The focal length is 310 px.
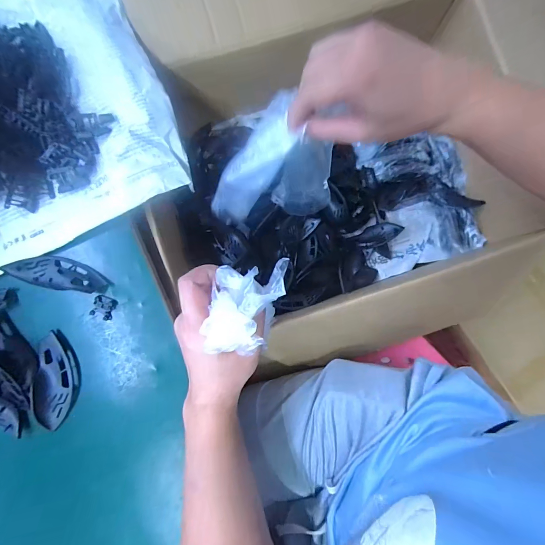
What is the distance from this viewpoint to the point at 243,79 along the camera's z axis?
1.774 ft

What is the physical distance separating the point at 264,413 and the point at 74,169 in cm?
37.4

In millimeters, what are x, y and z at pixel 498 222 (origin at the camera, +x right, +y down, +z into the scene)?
(372, -82, 502)

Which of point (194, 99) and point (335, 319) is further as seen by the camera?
point (194, 99)

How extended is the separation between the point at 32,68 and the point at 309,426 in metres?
0.535

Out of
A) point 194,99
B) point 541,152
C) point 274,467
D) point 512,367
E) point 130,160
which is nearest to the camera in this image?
point 541,152

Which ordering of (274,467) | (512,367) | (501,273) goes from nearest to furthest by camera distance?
(274,467) → (501,273) → (512,367)

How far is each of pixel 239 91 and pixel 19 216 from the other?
399 mm

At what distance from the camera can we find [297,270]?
48.8 centimetres

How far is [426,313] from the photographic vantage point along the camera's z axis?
1.601 ft

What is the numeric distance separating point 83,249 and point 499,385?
0.763 meters

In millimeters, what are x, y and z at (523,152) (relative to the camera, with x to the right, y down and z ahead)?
(202, -97, 246)

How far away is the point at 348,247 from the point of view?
0.523 meters

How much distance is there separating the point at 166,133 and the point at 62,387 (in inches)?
12.09

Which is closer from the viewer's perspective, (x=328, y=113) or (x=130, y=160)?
(x=328, y=113)

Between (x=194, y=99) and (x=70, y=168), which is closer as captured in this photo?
(x=70, y=168)

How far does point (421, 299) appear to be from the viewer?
1.501ft

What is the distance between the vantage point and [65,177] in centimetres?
34.8

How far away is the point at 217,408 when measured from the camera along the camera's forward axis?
0.962 ft

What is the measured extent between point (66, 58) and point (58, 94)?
0.141 ft

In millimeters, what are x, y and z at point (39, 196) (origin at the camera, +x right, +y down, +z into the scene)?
(-266, -86, 348)

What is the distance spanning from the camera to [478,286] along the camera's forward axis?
0.460 meters

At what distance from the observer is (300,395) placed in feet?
1.354
